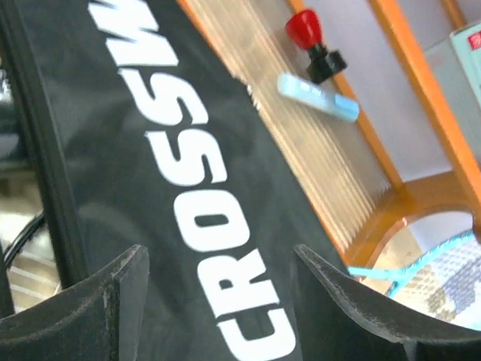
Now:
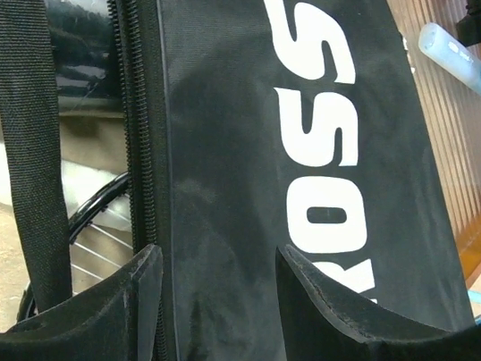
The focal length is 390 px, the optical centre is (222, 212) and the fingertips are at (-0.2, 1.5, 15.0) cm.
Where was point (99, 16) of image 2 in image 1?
[5, 106]
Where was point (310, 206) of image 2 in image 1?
[196, 216]
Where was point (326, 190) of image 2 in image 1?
[206, 201]
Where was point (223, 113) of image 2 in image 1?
[107, 156]
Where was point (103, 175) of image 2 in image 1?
[27, 217]
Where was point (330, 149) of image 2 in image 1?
[201, 170]
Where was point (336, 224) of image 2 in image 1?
[221, 225]
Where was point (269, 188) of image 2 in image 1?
[157, 205]
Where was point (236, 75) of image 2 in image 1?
[112, 129]
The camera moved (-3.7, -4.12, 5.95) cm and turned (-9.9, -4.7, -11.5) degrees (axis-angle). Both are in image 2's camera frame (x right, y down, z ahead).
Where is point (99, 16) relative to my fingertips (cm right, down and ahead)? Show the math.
Same point in image 1: (5, 106)
Lens distortion: small
Corrected for the turn = (5, 106) rotated by (9.9, 4.7, 11.5) degrees = (64, -5)
Parallax in x = 64 − 99 = -35 px
Pixels from centre = 64 − 222 = -158 px
Depth = (focal length × move right − pixels from centre × move ahead) / parallax = (390 × (-3.7) − (-158) × 5.95) / (-35) = (-1443 − (-940.1)) / (-35) = -502.9 / (-35) = 14.4 cm
Right of the camera = (x − centre x) × depth / focal length = (99 − 222) × 14.4 / 390 = -4.5 cm
Down from the camera = (y − centre y) × depth / focal length = (16 − 212) × 14.4 / 390 = -7.2 cm
From the fingertips = (right, down, depth) − fingertips = (-4.5, -7.2, 14.4) − (-0.2, 1.5, 15.0) = (-4.3, -8.7, -0.6) cm
Between the fingers? no
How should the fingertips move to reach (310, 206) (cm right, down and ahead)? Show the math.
Same point in image 1: (196, 216)
Lens distortion: small
Corrected for the turn = (196, 216) rotated by (9.9, 4.7, 11.5) degrees = (234, 146)
Parallax in x = 234 − 310 = -76 px
Pixels from centre = 234 − 222 = 12 px
Depth = (focal length × move right − pixels from centre × move ahead) / parallax = (390 × (-3.7) − 12 × 5.95) / (-76) = (-1443 − 71.4) / (-76) = -1514.4 / (-76) = 19.9 cm
Right of the camera = (x − centre x) × depth / focal length = (310 − 222) × 19.9 / 390 = 4.5 cm
Down from the camera = (y − centre y) × depth / focal length = (206 − 212) × 19.9 / 390 = -0.3 cm
From the fingertips = (right, down, depth) − fingertips = (4.5, -0.3, 19.9) − (-0.2, 1.5, 15.0) = (4.7, -1.8, 4.9) cm
Between the fingers? no
